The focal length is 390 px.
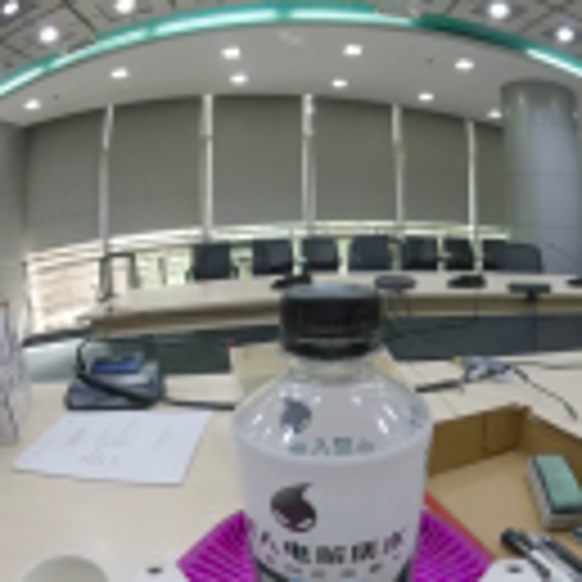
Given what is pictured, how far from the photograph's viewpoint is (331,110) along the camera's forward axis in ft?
17.581

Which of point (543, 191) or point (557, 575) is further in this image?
point (543, 191)

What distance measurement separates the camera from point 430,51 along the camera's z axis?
135.52 inches

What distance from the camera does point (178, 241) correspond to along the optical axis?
17.037 ft

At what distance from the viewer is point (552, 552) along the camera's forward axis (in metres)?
0.227

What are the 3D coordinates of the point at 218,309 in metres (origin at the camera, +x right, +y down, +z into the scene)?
(-0.339, 0.077, 1.827)

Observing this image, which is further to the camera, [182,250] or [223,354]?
[182,250]

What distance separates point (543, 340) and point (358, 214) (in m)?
3.496

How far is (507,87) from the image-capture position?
3.863 m

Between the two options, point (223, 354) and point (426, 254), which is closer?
point (223, 354)

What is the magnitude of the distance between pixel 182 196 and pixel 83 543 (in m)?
5.226

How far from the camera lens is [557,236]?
3662 mm

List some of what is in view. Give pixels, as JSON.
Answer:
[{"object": "clear plastic water bottle", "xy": [331, 485]}]

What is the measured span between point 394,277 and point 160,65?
3.565 metres

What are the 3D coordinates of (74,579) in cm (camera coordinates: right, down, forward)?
(-16.4, 19.0, 18.7)

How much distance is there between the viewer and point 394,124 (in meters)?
5.541

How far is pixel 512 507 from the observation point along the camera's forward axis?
0.317 m

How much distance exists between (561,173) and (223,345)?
156.41 inches
